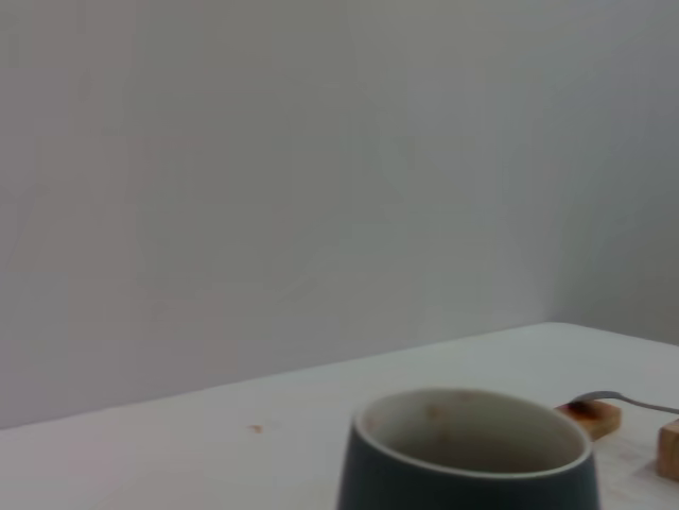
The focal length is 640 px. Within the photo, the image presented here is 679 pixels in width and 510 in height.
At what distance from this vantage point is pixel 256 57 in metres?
0.488

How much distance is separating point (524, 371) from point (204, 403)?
0.294 m

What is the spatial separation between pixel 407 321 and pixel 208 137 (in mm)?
282

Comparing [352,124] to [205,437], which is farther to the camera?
[352,124]

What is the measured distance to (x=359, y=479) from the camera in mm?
206

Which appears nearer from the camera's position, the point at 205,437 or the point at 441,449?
the point at 441,449

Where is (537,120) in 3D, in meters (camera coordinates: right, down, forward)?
(0.222, -0.149, 0.707)

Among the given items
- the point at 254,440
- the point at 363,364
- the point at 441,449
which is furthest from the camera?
the point at 363,364

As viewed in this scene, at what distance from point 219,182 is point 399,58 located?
0.204 meters

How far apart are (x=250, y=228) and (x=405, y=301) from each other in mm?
196

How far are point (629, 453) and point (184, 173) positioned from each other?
357 mm

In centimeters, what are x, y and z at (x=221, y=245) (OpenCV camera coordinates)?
(-8.6, -0.9, 50.2)

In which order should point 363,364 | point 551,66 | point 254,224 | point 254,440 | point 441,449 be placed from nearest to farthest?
point 441,449 < point 254,440 < point 254,224 < point 363,364 < point 551,66

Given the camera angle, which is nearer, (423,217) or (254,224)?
(254,224)

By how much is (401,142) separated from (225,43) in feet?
0.633

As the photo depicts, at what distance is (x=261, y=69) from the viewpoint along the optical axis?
1.616 feet

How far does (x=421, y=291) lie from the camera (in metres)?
0.650

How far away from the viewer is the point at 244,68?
484mm

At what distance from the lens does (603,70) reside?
0.761 meters

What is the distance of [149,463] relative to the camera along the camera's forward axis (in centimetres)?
38.8

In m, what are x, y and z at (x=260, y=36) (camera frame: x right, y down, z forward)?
(-0.054, -0.166, 0.487)

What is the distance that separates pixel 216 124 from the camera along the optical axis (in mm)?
479

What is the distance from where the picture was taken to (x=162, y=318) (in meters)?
0.484
